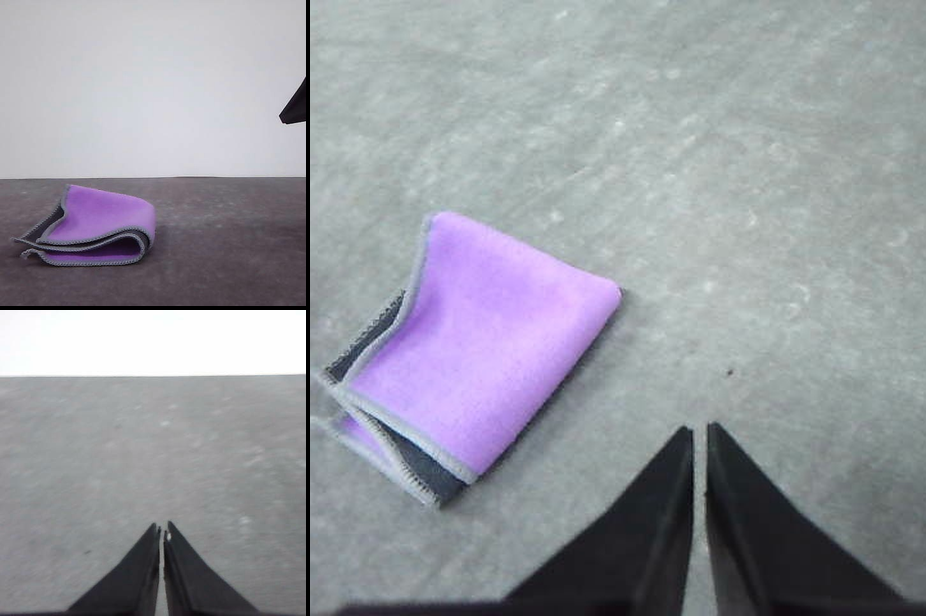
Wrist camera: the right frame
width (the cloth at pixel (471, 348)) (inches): 5.2
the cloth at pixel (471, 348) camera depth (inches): 11.8
